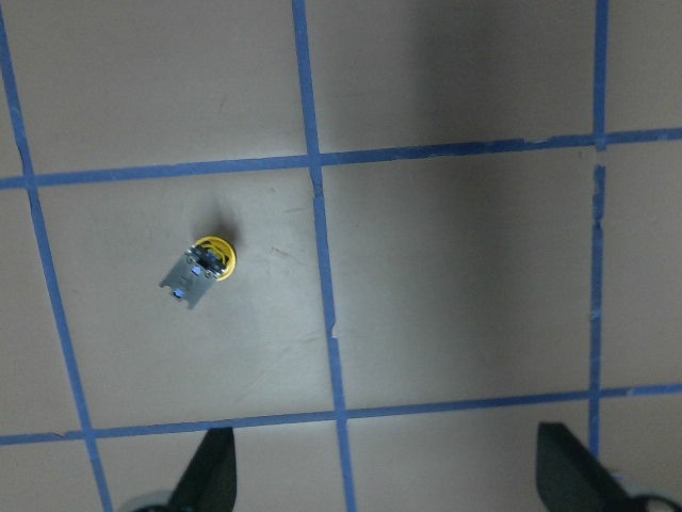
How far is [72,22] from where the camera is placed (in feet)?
1.20

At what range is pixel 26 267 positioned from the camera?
406 millimetres

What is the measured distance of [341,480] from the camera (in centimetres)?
45.6

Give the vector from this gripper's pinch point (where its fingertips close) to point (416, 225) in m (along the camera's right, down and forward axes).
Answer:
(0.046, -0.084, 0.242)

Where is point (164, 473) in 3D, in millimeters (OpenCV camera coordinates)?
(-164, 197, 452)

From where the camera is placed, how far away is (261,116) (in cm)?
38.1

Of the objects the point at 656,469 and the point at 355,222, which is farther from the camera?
the point at 656,469

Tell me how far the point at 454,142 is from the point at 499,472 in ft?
0.99

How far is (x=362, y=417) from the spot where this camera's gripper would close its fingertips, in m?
0.29

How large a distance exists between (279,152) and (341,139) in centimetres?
4.9

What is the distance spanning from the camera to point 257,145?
1.266 ft

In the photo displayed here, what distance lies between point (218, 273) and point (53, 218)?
0.14m

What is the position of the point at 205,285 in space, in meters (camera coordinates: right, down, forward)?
(-0.108, 0.021, 0.384)

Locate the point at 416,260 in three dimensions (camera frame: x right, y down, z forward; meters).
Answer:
(0.060, 0.002, 0.409)

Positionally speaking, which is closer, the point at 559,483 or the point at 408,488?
the point at 559,483

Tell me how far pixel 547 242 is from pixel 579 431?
0.18m

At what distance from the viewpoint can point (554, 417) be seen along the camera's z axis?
443 millimetres

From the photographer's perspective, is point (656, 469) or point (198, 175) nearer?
point (198, 175)

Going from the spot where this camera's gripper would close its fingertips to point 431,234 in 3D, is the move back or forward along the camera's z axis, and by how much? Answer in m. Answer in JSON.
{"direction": "forward", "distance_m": 0.244}

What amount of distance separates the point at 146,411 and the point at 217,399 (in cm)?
6.5

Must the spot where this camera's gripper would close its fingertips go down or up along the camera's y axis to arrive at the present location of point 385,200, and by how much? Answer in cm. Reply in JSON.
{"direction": "up", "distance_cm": 10.4}

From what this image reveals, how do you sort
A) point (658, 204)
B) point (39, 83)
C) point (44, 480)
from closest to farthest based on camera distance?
point (39, 83) → point (658, 204) → point (44, 480)

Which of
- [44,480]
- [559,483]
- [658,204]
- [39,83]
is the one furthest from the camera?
[44,480]

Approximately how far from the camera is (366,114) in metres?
0.38

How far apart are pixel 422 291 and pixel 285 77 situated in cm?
20.3

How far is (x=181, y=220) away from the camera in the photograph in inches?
15.75

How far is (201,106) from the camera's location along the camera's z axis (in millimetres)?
379
